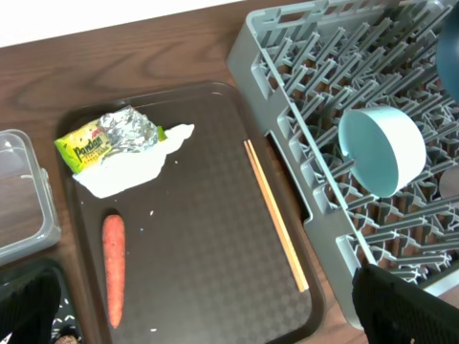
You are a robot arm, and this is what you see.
Measured left/right from the fingertips, the brown serving tray at <211, 290> sits 0.7 cm right.
The gap from the gripper tips to the carrot at <114, 235> is around 32.3 cm.
Ignoring sideways offset, the brown serving tray at <211, 290> is ahead of the fingertips along the approach axis by 23.4 cm.
